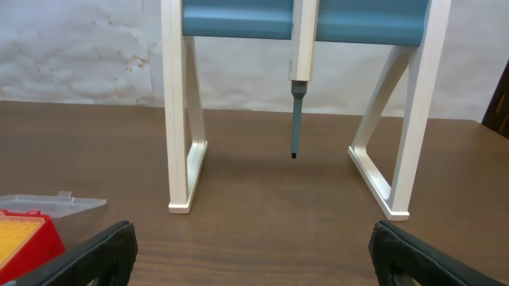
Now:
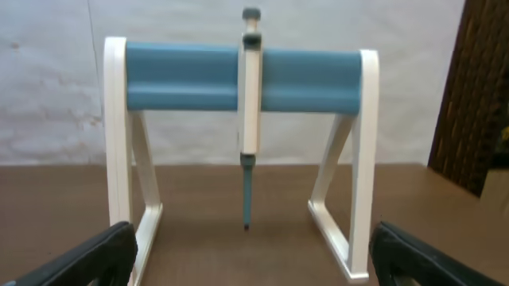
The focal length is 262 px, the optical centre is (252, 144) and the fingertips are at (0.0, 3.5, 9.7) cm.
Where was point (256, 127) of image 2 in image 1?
[311, 53]
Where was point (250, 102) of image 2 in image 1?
[307, 26]
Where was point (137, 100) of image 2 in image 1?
[192, 25]
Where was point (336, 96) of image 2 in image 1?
[398, 25]
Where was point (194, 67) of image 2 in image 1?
out of view
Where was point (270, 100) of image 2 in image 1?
[327, 28]
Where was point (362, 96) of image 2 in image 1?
[428, 25]
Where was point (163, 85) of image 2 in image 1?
[218, 10]
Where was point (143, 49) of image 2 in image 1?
out of view
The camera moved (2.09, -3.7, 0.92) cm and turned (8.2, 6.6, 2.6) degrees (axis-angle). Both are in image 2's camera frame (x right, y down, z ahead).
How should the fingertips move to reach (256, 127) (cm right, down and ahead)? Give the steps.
Same point in image 1: (311, 53)
Lens distortion: small
Without the rotation = (311, 53) rotated by (-8.2, -6.6, -2.6) degrees = (275, 93)
Parallax in y = 93 − 127 = -34 px
Pixels from centre = 93 − 144 = -51 px
Depth = (focal length × move down − pixels from centre × move ahead) ÷ parallax = (262 × (-3.7) − (-51) × 0.92) ÷ (-34) = (-969.4 − (-46.92)) ÷ (-34) = -922.48 ÷ (-34) = 27.1 cm
Right of the camera = (x − centre x) × depth ÷ focal length = (256 − 252) × 27.1 ÷ 262 = 0.4 cm
Down from the camera = (y − centre y) × depth ÷ focal length = (127 − 144) × 27.1 ÷ 262 = -1.8 cm
Offset = (right, down, depth) − fingertips = (0.4, -1.8, 27.1) − (0.0, 3.5, 9.7) = (0.4, -5.3, 17.4) cm
Between the fingers? no
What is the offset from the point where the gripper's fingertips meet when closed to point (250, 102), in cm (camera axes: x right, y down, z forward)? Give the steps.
Same point in image 1: (307, 26)
Lens distortion: small
Without the rotation = (307, 26) rotated by (-8.2, -6.6, -2.6) degrees = (270, 69)
Parallax in y = 69 − 102 = -33 px
Pixels from centre = 69 − 144 = -75 px
Depth = (focal length × move down − pixels from centre × move ahead) ÷ parallax = (262 × (-3.7) − (-75) × 0.92) ÷ (-33) = (-969.4 − (-69)) ÷ (-33) = -900.4 ÷ (-33) = 27.3 cm
Right of the camera = (x − centre x) × depth ÷ focal length = (250 − 252) × 27.3 ÷ 262 = -0.2 cm
Down from the camera = (y − centre y) × depth ÷ focal length = (102 − 144) × 27.3 ÷ 262 = -4.4 cm
Offset = (right, down, depth) − fingertips = (-0.2, -4.4, 27.3) − (0.0, 3.5, 9.7) = (-0.2, -7.9, 17.6) cm
Between the fingers? no
